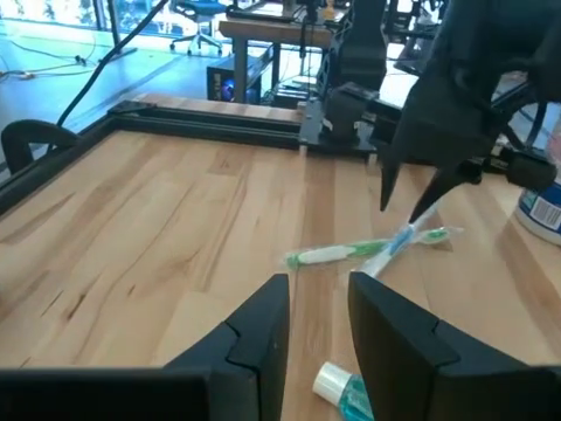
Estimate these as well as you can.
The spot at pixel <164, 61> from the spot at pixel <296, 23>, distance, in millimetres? About 2765 mm
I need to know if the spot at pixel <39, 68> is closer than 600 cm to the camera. Yep
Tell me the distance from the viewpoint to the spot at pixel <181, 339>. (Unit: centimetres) About 29.2 cm
